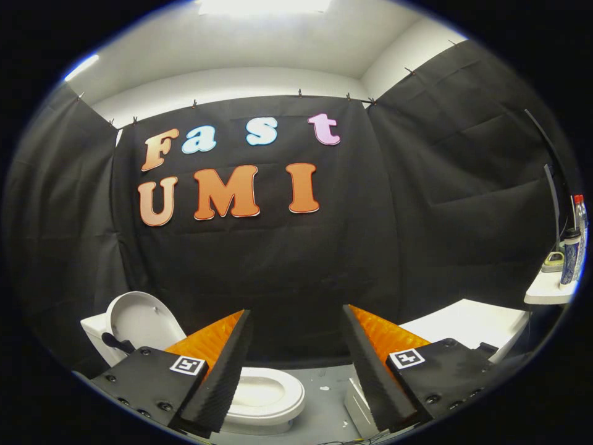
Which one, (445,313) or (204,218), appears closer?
(445,313)

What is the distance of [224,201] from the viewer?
45.48 inches

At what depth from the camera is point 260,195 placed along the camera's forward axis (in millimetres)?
1181

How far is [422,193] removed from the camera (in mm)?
1020

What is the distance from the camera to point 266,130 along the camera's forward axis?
1245mm

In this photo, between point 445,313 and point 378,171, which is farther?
point 378,171

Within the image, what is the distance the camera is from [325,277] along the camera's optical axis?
3.793ft

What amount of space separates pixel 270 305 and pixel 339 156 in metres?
1.172

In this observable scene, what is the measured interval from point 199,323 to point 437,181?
1775 millimetres

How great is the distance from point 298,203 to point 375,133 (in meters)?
0.880

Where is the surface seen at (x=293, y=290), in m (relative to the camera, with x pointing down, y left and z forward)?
(0.462, 0.016, 1.135)

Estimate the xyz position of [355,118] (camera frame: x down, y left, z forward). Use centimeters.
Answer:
(-91.6, -44.8, 130.7)

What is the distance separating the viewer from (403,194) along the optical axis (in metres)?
1.156

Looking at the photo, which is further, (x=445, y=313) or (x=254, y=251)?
(x=254, y=251)

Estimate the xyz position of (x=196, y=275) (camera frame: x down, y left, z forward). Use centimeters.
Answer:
(37.5, 62.4, 110.7)

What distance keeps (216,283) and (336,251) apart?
0.761 m

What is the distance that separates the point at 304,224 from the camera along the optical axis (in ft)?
3.887

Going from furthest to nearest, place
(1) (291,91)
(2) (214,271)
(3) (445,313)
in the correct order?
1. (1) (291,91)
2. (2) (214,271)
3. (3) (445,313)

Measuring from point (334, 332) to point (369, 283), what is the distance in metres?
0.436

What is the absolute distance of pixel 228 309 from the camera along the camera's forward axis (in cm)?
109.7

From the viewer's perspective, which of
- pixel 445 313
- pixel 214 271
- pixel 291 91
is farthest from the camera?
pixel 291 91

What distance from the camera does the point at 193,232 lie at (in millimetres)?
1130

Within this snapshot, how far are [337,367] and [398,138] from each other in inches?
73.26
